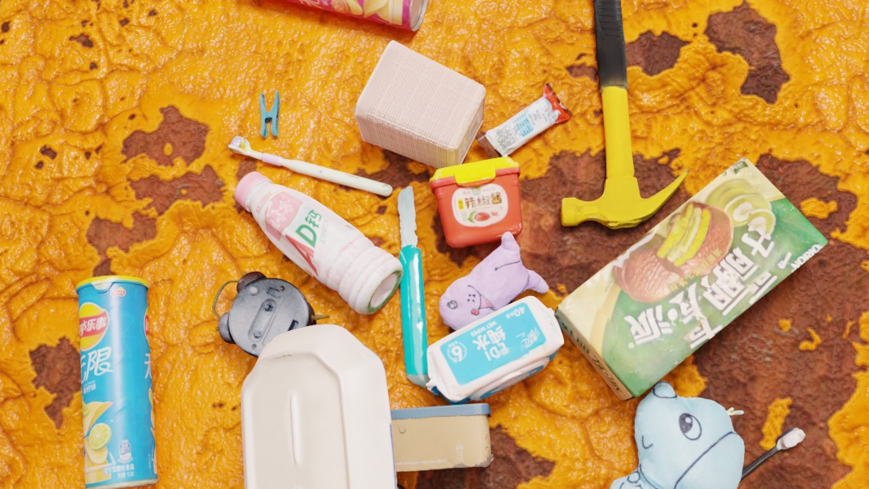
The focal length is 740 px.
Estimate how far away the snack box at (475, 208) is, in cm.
75.6
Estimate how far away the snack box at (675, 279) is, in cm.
72.1
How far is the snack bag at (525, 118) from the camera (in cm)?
79.2
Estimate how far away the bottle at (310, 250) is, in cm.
77.3
